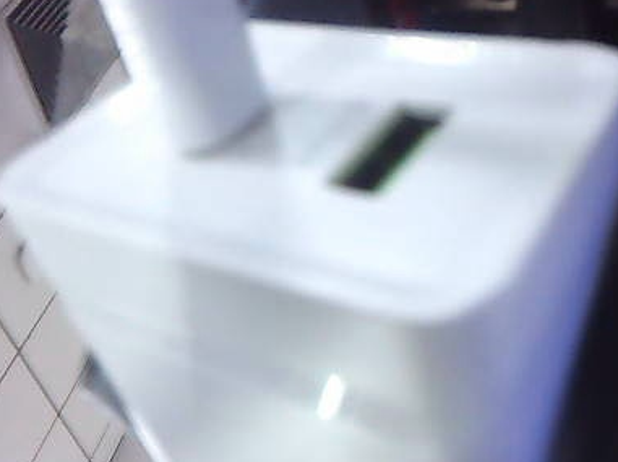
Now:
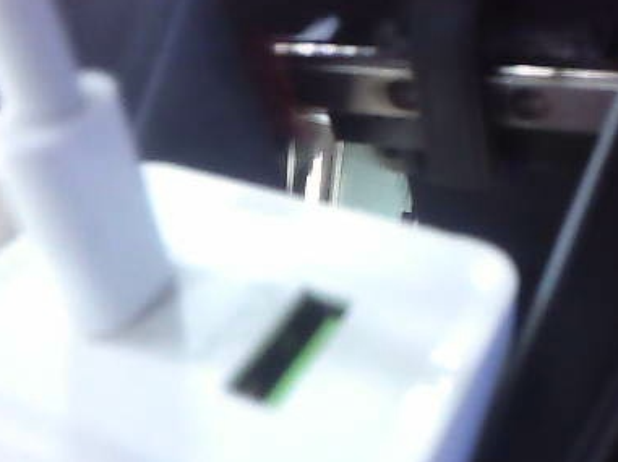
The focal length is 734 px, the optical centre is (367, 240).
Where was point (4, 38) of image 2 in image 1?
out of view
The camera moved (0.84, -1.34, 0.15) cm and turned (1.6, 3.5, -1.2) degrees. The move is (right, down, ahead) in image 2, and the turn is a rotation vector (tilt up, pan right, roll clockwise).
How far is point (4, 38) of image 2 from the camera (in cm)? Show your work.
Match in image 1: out of view, so can't triangulate
Estimated depth ≈ 4.9 cm
